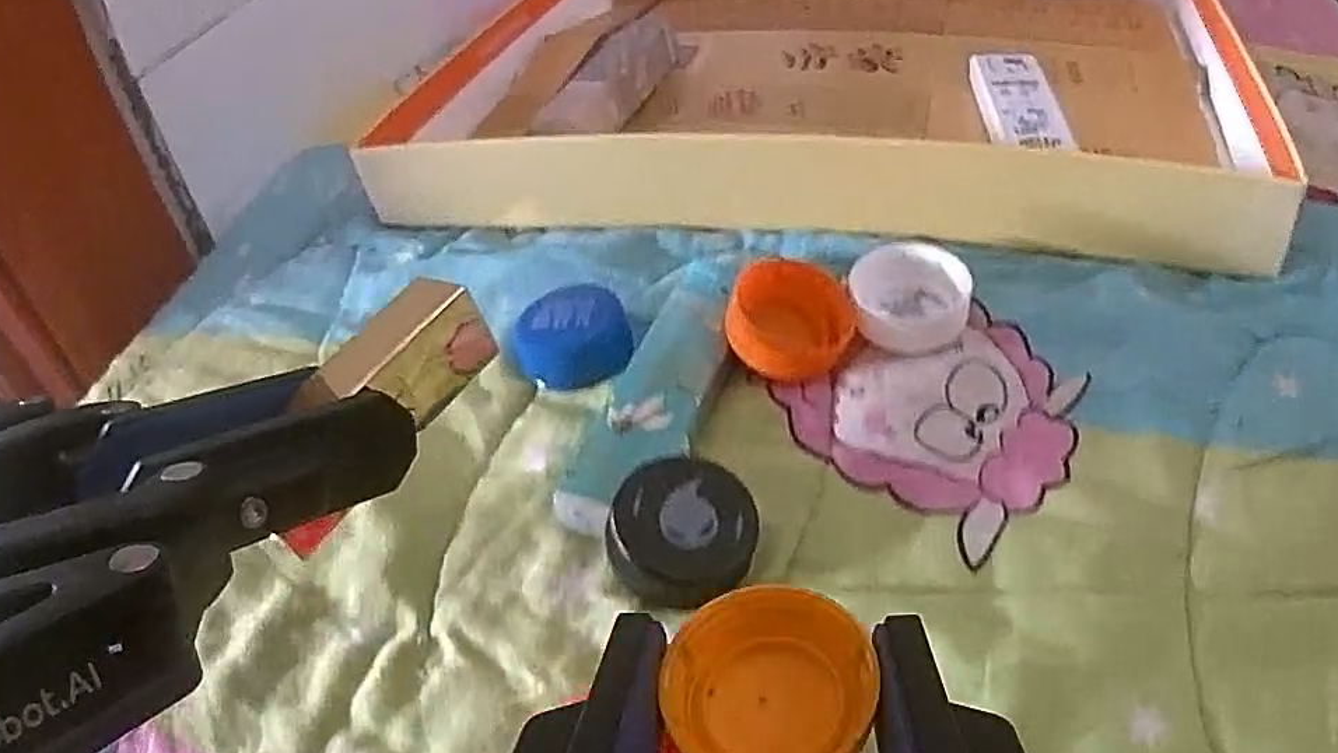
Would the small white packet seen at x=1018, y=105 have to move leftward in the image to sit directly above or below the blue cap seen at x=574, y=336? yes
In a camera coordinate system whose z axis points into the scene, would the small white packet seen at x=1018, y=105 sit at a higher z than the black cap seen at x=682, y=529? yes
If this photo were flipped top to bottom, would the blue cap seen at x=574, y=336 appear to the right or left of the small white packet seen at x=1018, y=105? left
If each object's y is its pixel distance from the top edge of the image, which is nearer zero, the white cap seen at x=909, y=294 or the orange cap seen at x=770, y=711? the white cap
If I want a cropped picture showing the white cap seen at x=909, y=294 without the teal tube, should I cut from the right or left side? left
